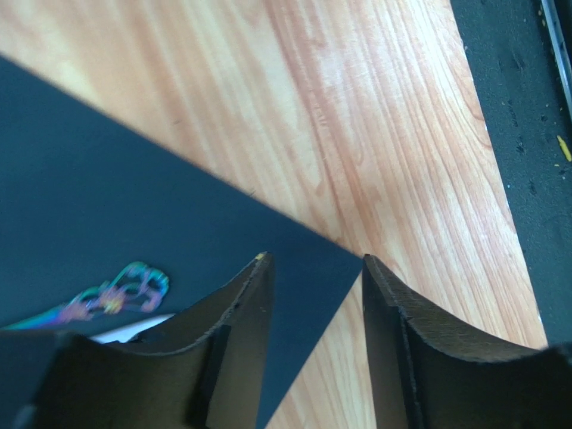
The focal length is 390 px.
(1) So which is further, the spot at (538, 295) or the spot at (59, 204)?
[A] the spot at (59, 204) [B] the spot at (538, 295)
Solution: A
(2) So which is further, the spot at (456, 43) or the spot at (359, 397)?
[A] the spot at (456, 43) [B] the spot at (359, 397)
Solution: B
(3) So which is further, the spot at (316, 235) or the spot at (2, 201)?
[A] the spot at (316, 235) [B] the spot at (2, 201)
Solution: B
(4) camera to the spot at (333, 338) distance pls
[A] 0.271 m [B] 0.398 m [C] 0.184 m
Solution: C
